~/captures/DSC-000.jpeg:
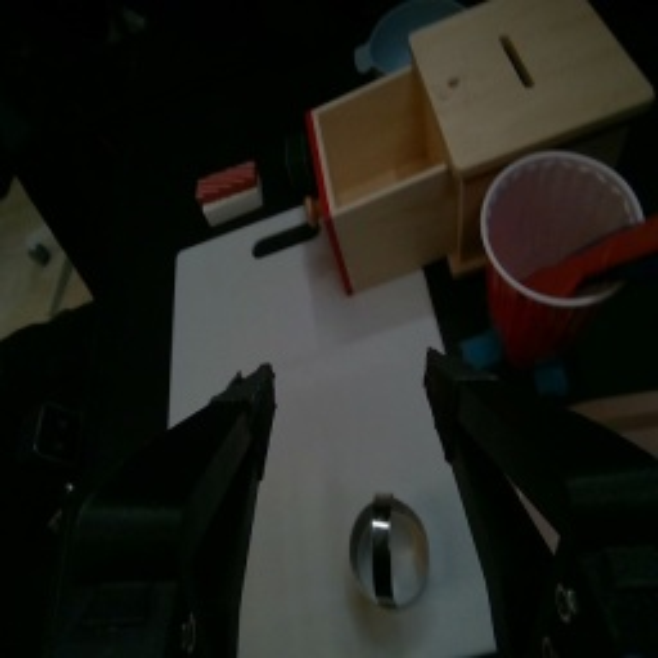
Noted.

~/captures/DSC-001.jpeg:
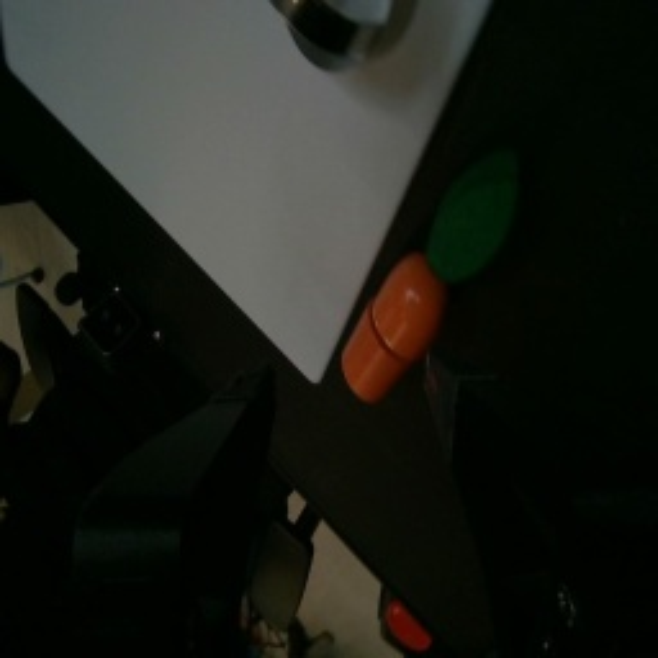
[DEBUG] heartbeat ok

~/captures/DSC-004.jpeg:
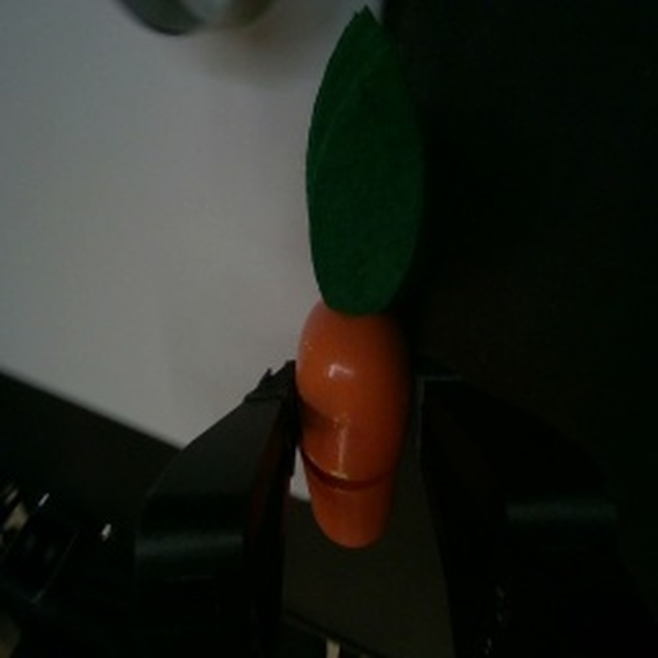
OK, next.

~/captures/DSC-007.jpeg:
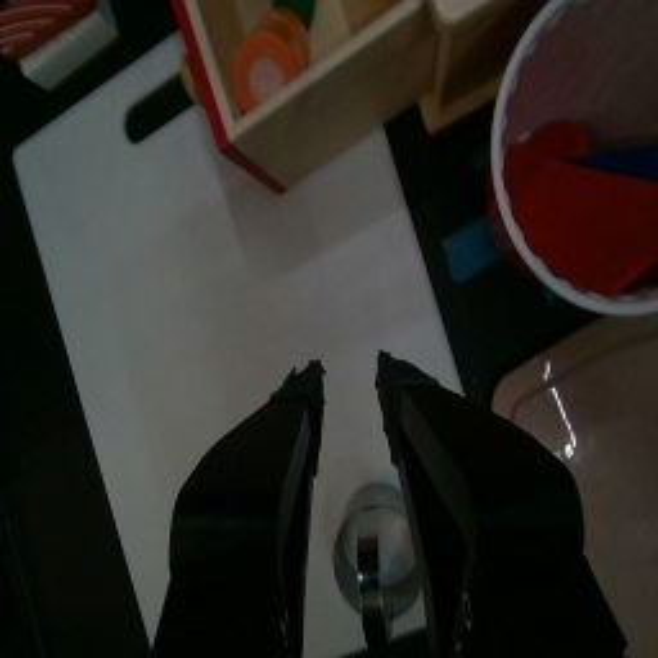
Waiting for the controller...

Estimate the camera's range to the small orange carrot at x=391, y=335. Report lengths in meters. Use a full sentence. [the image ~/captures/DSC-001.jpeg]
The small orange carrot at x=391, y=335 appears at a camera distance of 0.24 metres.
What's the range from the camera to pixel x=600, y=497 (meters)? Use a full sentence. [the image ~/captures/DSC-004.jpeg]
The camera sees pixel x=600, y=497 at a depth of 0.07 metres.
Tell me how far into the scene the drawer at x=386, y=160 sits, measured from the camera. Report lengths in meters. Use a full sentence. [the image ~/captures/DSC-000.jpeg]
The distance between the lens and the drawer at x=386, y=160 is 0.46 metres.
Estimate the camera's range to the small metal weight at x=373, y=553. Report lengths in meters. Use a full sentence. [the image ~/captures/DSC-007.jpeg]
The small metal weight at x=373, y=553 sits 0.22 metres from the camera.
